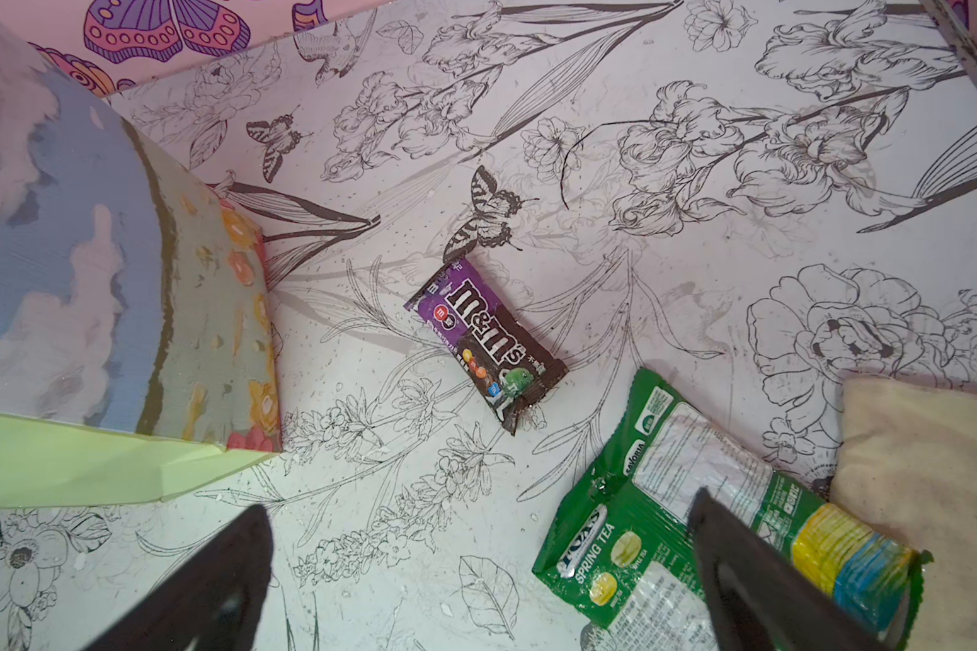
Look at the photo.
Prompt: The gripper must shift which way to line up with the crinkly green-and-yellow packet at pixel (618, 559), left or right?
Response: Right.

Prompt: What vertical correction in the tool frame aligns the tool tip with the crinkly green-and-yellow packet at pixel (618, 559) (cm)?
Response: 13.5 cm down.

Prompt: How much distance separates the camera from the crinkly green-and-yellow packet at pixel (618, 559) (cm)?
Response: 22.8 cm.

